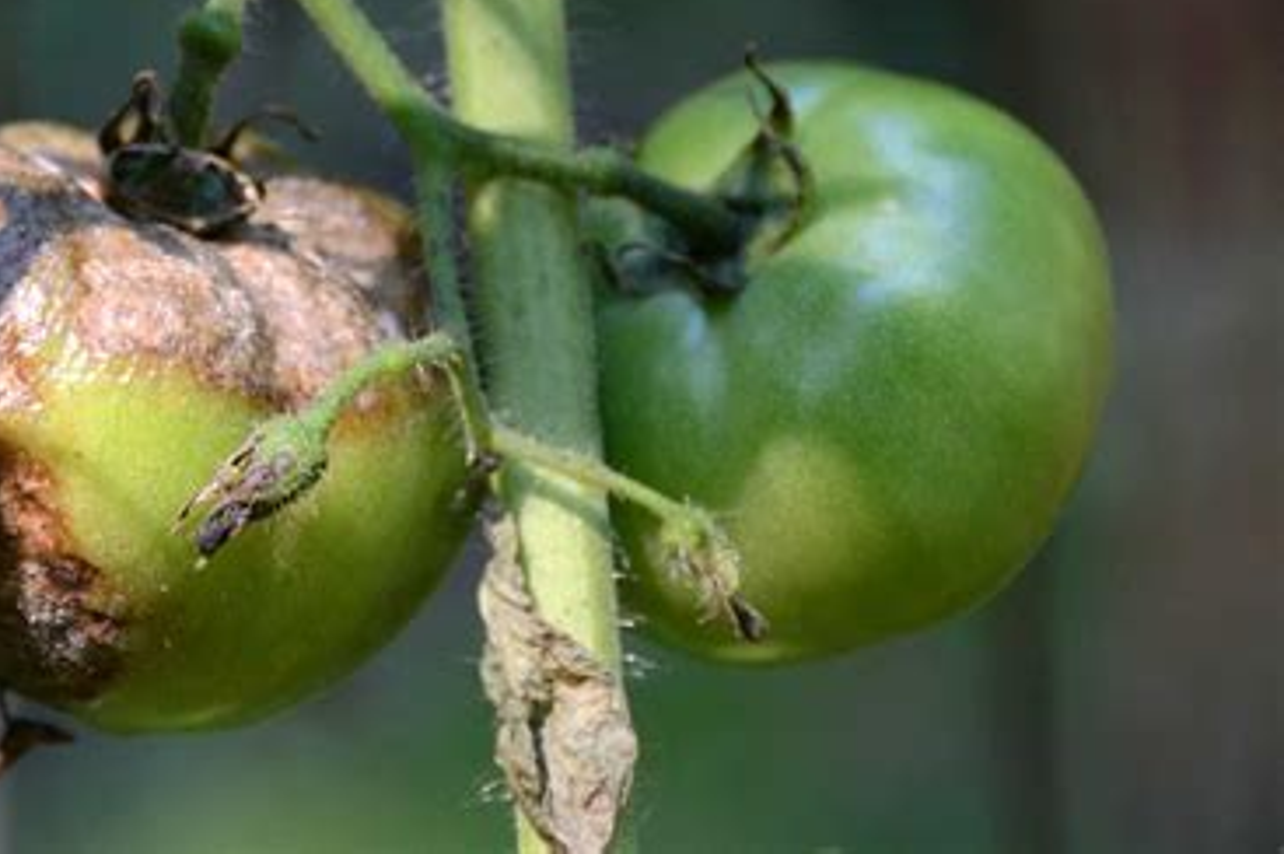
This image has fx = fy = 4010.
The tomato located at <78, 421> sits 34.9 cm from the camera.
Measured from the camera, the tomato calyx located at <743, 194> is 39.7 cm away.
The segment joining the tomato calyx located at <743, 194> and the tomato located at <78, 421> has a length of 8.2 cm.
